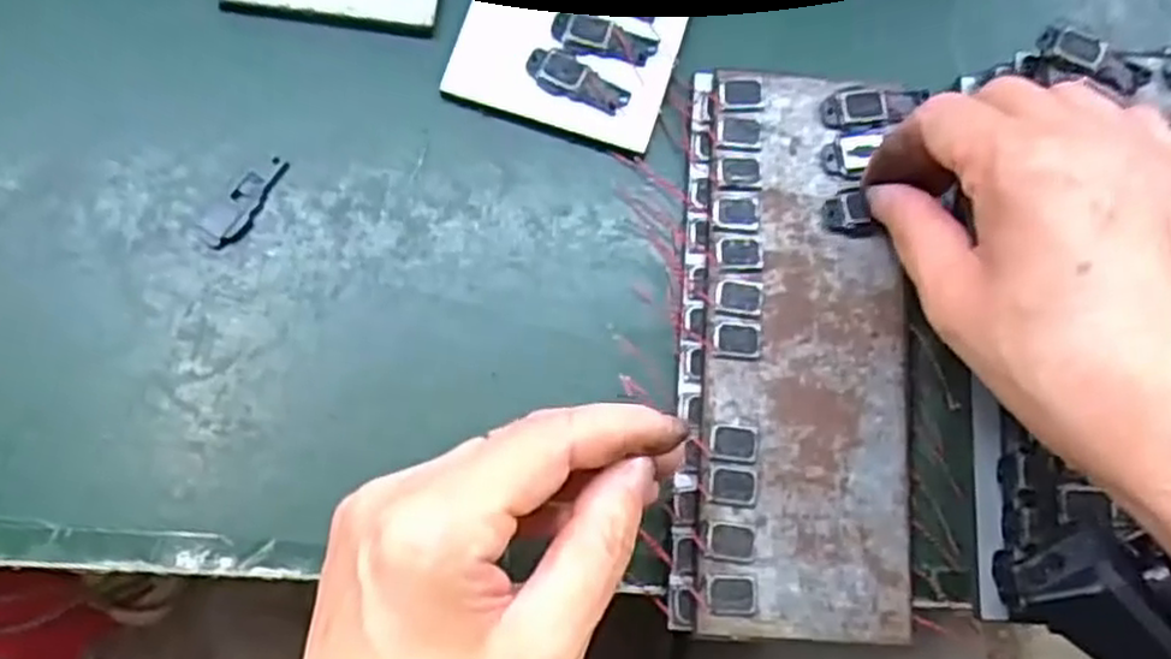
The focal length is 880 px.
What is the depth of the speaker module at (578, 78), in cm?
32.9
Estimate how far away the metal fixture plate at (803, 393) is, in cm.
30.9
